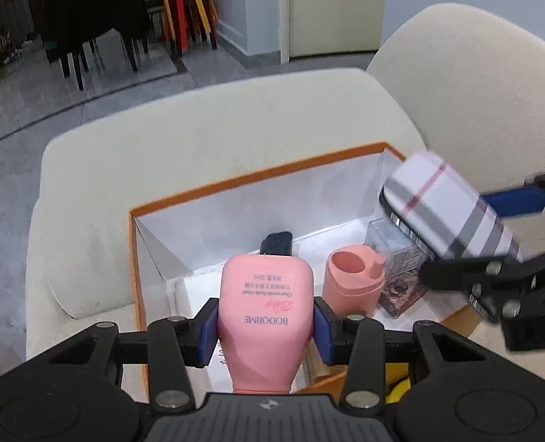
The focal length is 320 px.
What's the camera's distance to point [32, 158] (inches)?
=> Somewhere near 47.1 in.
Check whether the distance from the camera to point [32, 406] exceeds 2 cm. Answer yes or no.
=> yes
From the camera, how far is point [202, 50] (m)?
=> It's 1.954 m away.
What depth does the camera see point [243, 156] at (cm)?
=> The depth is 39.6 cm.
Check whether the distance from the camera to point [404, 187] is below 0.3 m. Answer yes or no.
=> yes
